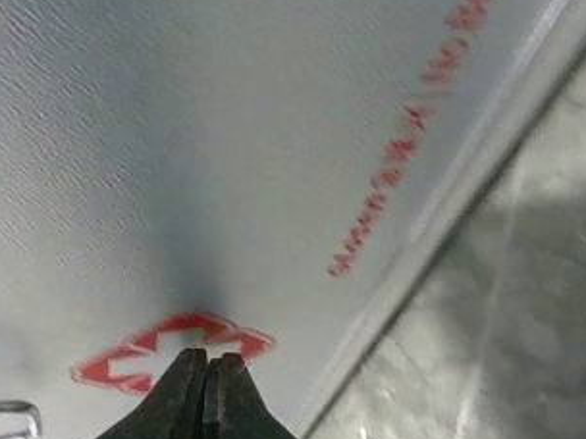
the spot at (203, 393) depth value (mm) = 114
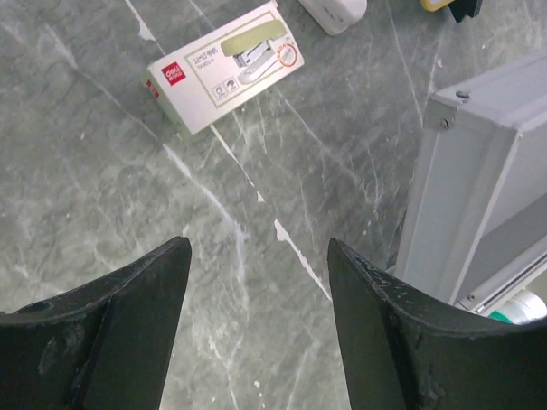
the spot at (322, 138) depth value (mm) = 330
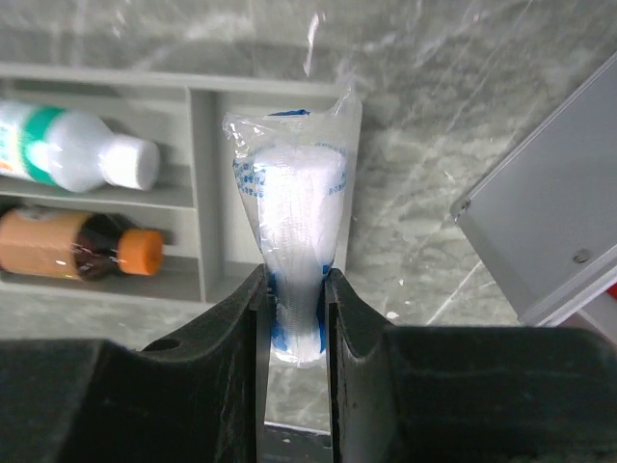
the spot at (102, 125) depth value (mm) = 215
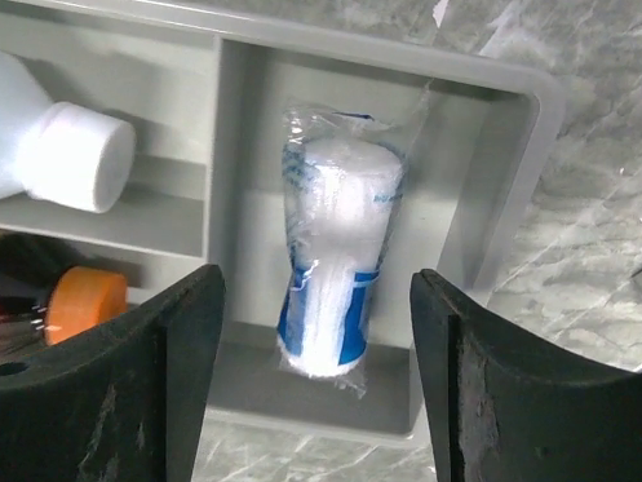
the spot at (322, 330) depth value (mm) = 171
